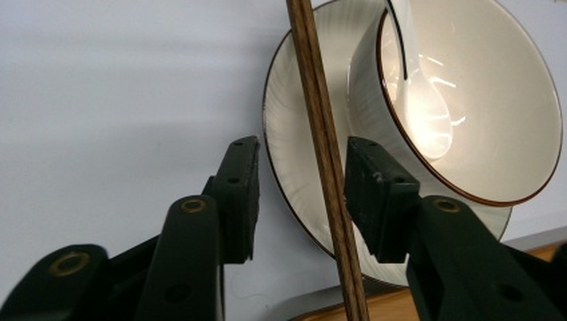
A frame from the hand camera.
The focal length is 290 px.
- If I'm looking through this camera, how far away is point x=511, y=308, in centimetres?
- Point x=511, y=308 sits about 4.8 cm away.
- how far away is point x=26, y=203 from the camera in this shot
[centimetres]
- About 13.0 cm from the camera.
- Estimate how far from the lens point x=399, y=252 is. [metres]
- Close to 0.083 m.
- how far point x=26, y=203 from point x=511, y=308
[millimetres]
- Around 175 mm, point to point.
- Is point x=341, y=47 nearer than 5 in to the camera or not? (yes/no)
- no
